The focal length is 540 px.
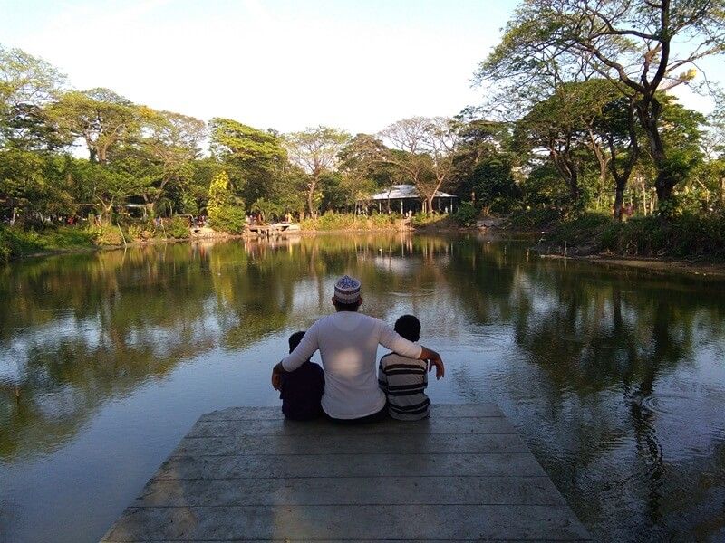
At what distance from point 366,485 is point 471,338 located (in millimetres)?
5508

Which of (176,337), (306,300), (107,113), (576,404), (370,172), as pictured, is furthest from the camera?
(370,172)

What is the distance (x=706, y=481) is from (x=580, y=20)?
1472 cm

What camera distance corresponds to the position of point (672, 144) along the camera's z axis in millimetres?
26453

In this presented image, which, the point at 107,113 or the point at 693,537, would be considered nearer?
the point at 693,537

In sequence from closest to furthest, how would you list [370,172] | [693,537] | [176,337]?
1. [693,537]
2. [176,337]
3. [370,172]

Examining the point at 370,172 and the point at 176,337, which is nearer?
the point at 176,337

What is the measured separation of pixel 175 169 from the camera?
1388 inches

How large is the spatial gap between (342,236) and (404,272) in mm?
23511

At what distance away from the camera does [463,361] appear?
6719mm

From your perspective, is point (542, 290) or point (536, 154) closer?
point (542, 290)

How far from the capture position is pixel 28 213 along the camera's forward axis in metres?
27.2

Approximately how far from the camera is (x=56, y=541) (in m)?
3.31

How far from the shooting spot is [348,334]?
318 centimetres

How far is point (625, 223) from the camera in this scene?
17656 mm

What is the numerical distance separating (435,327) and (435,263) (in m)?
10.0

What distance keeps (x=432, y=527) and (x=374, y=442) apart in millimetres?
828

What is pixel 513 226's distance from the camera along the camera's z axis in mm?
37625

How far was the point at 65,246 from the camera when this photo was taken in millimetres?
27953

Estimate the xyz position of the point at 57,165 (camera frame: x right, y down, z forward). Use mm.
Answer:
(-15951, -5570, 28234)

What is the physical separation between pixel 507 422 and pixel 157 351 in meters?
5.64

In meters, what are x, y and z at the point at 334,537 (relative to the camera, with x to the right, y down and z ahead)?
(-0.11, 1.10, 2.23)

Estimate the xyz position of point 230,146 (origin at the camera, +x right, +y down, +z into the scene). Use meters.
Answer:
(-9.53, -9.08, 39.03)
